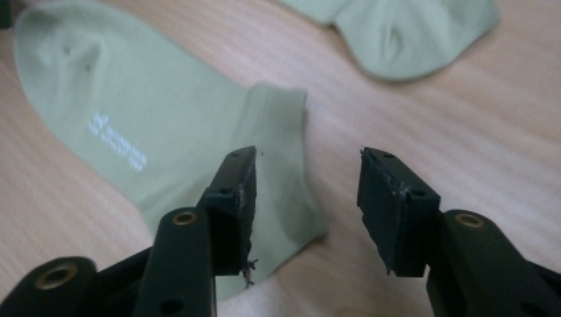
nearer the camera? the spot at (446, 136) or the spot at (101, 37)
the spot at (446, 136)
nearer the camera? the spot at (123, 64) or the spot at (352, 161)
the spot at (352, 161)
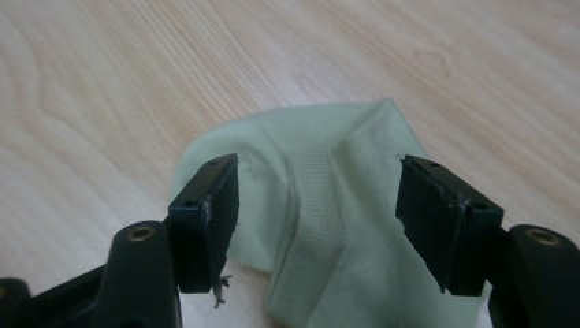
nearer the camera? the spot at (256, 149) or the spot at (132, 67)
the spot at (256, 149)
